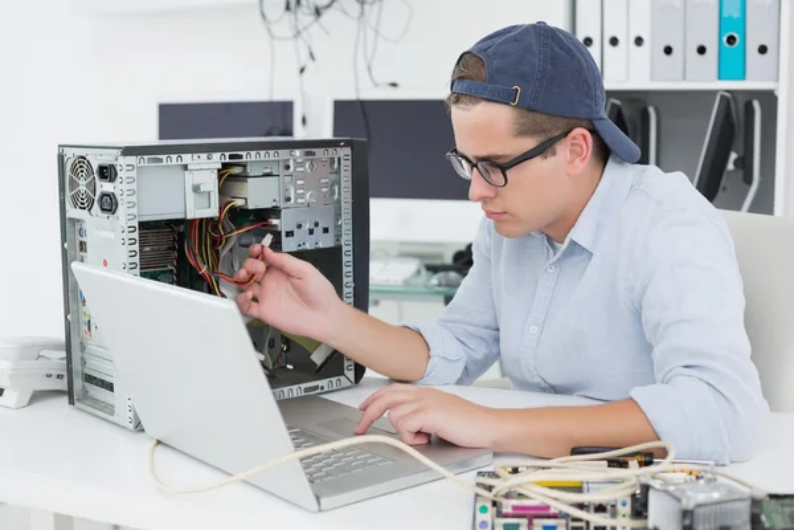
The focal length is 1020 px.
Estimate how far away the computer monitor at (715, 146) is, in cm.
286.5
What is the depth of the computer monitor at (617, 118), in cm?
295.1
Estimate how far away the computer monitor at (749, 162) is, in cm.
289.3
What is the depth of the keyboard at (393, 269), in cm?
310.7
